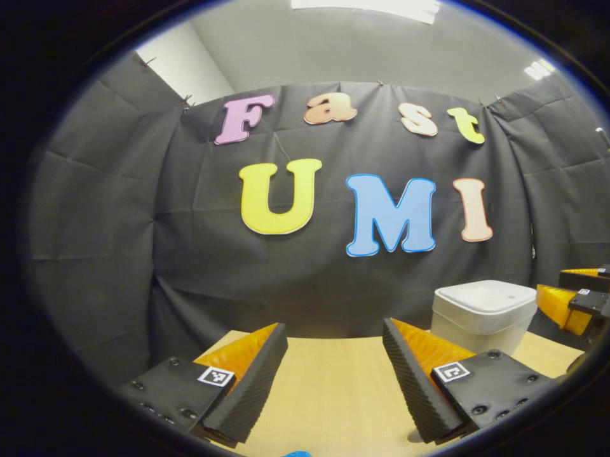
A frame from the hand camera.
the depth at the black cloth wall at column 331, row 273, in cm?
64.7 centimeters.

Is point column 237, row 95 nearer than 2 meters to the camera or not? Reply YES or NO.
YES

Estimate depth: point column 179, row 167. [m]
It's 0.783 meters away.

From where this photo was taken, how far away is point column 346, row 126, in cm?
The depth is 65.3 centimeters.

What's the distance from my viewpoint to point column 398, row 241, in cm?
About 61.0 centimeters from the camera.

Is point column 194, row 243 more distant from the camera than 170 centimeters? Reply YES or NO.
NO

